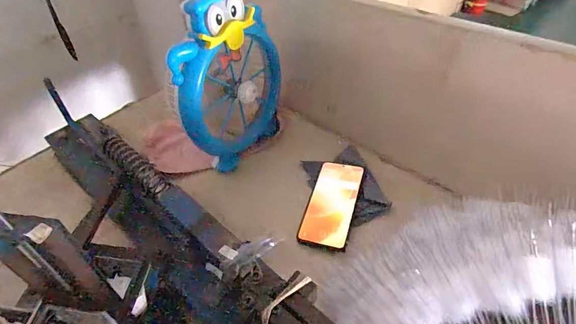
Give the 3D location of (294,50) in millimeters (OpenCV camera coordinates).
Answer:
(12, -222, 711)

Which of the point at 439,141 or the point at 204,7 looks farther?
the point at 439,141

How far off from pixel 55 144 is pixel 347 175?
0.565 meters

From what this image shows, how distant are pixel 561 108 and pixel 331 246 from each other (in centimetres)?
34.2

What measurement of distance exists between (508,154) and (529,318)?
247 mm

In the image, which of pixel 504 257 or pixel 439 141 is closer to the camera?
pixel 504 257

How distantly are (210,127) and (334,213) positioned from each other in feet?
0.821

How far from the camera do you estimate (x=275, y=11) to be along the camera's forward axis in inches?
26.80

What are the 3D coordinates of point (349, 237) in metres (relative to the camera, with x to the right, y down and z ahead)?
(0.092, 0.113, 0.557)

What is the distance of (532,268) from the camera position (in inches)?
13.15

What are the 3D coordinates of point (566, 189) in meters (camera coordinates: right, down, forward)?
(0.353, 0.034, 0.481)

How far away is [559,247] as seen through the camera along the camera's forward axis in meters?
0.329

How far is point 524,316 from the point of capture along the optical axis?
13.59 inches

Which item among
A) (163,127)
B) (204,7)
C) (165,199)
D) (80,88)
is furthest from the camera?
(80,88)

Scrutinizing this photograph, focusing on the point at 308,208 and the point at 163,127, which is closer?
the point at 308,208

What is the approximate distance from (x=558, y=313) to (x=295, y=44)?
0.566 meters

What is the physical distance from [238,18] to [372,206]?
0.364 meters

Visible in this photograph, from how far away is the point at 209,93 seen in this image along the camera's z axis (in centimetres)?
57.9

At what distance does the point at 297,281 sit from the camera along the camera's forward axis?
0.339m

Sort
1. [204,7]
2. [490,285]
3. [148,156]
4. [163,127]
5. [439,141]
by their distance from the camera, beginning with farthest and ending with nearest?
[163,127] → [148,156] → [439,141] → [204,7] → [490,285]

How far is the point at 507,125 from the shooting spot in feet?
1.672

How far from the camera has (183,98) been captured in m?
0.550

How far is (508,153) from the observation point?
0.519 meters
